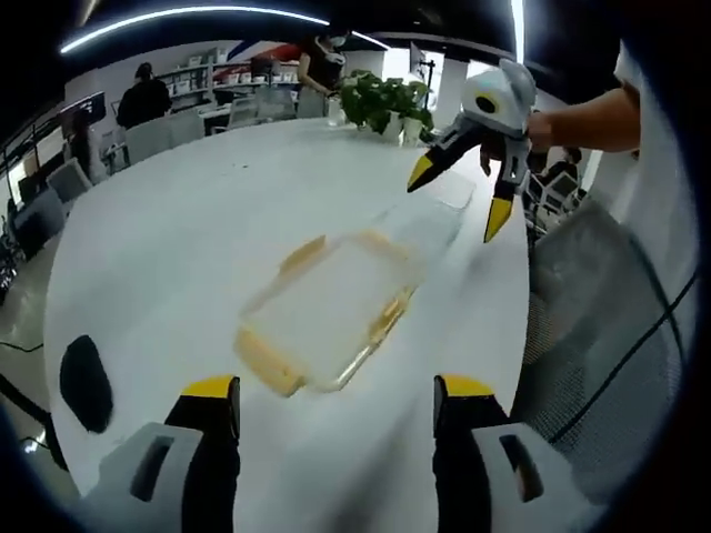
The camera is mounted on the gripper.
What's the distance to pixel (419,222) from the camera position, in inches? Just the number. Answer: 13.0
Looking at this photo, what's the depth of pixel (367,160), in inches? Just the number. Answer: 20.8
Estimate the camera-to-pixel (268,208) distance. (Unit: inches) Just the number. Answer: 12.9
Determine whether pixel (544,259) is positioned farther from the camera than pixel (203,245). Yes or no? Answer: Yes.
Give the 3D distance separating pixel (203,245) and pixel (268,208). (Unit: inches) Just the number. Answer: 4.5
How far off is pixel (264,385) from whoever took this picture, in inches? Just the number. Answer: 5.9
